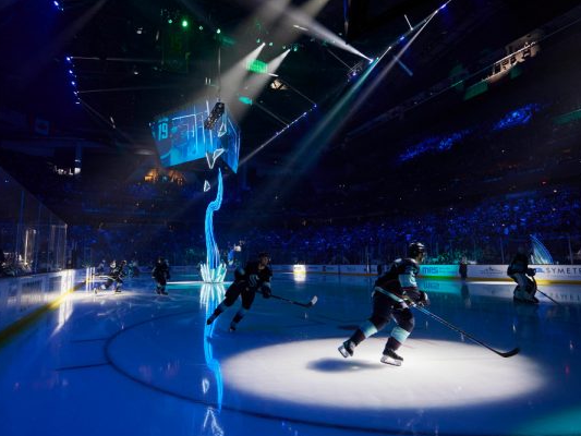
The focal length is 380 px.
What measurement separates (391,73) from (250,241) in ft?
76.4

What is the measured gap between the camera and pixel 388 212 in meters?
35.9

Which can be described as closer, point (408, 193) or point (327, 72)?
point (327, 72)

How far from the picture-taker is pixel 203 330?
22.7 ft

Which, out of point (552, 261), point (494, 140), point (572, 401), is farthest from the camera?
point (494, 140)

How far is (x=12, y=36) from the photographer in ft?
38.6

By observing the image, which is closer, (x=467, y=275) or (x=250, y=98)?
(x=250, y=98)

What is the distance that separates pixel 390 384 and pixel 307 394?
0.97 m

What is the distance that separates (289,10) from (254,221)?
31.6 meters

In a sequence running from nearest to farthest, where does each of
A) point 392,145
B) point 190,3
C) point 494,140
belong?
point 190,3 < point 494,140 < point 392,145

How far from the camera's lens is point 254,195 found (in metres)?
41.3

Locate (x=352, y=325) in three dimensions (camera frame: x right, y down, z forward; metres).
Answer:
(1.23, 2.18, 7.80)

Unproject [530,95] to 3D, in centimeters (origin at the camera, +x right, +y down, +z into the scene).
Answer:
(1468, -758, 2474)

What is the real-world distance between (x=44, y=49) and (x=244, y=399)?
47.2 feet

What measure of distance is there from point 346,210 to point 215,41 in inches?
1122

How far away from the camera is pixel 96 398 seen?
3317 millimetres

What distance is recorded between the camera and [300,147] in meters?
34.7

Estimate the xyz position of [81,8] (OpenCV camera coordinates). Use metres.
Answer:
(-5.99, -5.99, 10.21)

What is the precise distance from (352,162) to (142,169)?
22.1 metres

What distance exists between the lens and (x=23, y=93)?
1795 cm

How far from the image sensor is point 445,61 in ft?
56.7

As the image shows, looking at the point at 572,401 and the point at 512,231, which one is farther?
the point at 512,231

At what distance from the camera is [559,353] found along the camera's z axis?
5.51 m
